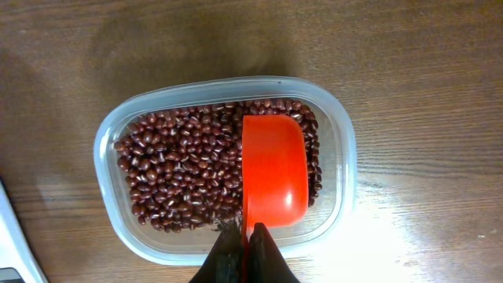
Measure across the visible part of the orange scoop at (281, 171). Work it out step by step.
Real span ≈ 2.8 cm
Edges: (243, 172), (306, 171)
Apparent span = sqrt((306 - 243)^2 + (172 - 171)^2) = 63 px
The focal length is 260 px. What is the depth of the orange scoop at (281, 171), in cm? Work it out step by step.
Depth = focal length * real span / apparent span = 260 * 2.8 / 63 = 11.6 cm
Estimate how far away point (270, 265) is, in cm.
6.2
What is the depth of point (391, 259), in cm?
25.7
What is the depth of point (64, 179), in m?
0.242
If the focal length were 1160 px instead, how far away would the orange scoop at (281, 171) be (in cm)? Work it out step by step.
Depth = focal length * real span / apparent span = 1160 * 2.8 / 63 = 51.6 cm
